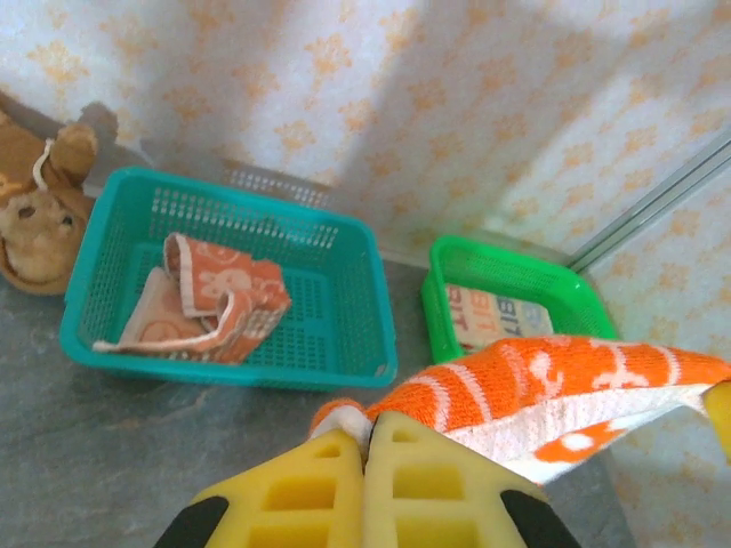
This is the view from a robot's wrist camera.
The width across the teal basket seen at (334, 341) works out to 36cm.
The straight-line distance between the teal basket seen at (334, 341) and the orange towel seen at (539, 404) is 50cm.
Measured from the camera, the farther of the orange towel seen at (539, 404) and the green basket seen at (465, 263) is the green basket.
